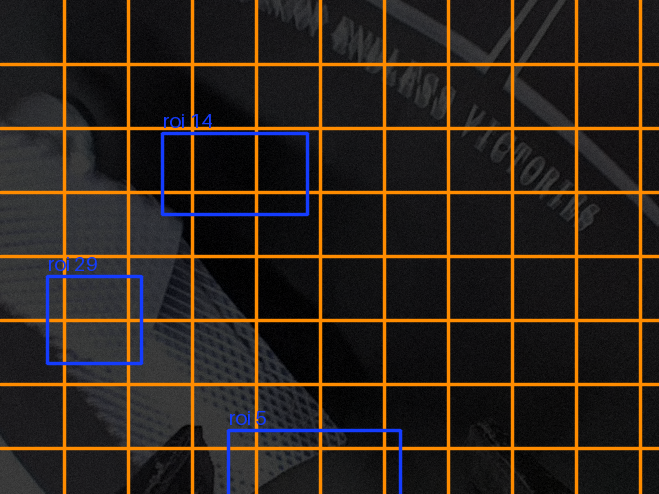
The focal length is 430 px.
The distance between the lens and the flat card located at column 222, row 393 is 11.8 cm.
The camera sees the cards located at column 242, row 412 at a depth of 11.9 cm.
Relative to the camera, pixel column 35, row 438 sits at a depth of 16.0 cm.
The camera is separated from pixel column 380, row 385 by 12.9 cm.
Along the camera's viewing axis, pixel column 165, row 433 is 12.1 cm out.
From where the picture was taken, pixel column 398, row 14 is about 12.6 cm away.
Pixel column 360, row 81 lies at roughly 12.9 cm from the camera.
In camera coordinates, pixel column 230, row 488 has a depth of 12.2 cm.
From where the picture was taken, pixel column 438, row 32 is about 12.4 cm away.
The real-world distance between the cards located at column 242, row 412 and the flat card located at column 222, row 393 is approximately 0.8 cm.
